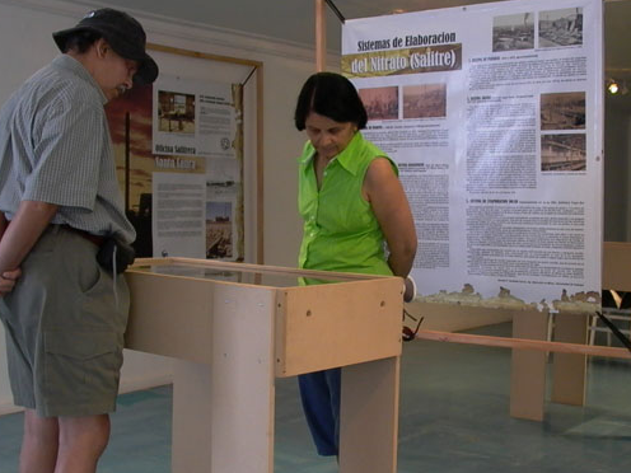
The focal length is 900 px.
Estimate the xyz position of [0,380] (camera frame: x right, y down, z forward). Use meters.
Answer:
(-1.71, 0.79, 4.93)

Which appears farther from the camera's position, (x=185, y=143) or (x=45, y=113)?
(x=185, y=143)

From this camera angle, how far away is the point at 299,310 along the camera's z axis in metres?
2.27

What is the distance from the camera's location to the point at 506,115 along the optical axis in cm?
364

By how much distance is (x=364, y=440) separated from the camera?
8.77 ft

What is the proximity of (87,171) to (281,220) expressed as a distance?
175 inches

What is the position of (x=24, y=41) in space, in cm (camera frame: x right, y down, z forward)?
(-158, -106, 505)

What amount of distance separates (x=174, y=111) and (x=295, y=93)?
1.30 meters

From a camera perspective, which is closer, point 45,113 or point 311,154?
point 45,113

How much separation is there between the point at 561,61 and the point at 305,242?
4.22 ft

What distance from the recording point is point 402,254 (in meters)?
2.89

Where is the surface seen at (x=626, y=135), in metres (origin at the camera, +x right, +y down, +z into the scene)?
(4.00, -1.30, 11.56)

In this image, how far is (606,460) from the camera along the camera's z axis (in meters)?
4.09

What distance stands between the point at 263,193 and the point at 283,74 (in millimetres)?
902

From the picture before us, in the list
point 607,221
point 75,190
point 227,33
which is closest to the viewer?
point 75,190

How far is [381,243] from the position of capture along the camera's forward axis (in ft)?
9.62

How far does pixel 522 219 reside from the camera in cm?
363

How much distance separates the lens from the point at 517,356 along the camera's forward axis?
4.84m

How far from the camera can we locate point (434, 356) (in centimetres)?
675

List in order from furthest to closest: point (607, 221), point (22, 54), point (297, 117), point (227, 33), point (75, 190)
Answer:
point (607, 221) > point (227, 33) > point (22, 54) > point (297, 117) > point (75, 190)

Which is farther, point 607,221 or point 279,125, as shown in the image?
point 607,221

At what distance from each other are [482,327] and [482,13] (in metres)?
5.13

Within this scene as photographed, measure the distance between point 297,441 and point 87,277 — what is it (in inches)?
88.7
